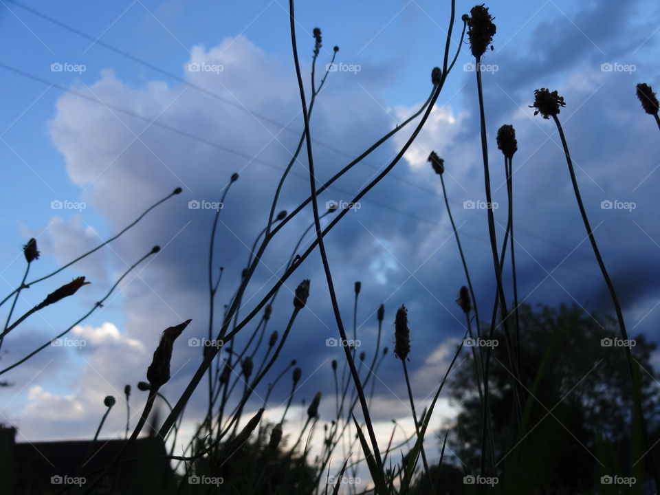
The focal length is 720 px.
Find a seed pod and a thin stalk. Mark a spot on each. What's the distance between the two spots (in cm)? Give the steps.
Seed pod: pixel (163, 356), depth ~ 21.4 cm
Thin stalk: pixel (416, 422), depth ~ 32.2 cm
Difference in the image plane ~ 9.9 cm
Depth difference = 32.2 - 21.4 = 10.8 cm
Total distance = sqrt(difference in the image plane**2 + depth difference**2) = sqrt(9.9**2 + 10.8**2) = 14.7 cm
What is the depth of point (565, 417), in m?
0.18
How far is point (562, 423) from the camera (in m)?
0.18
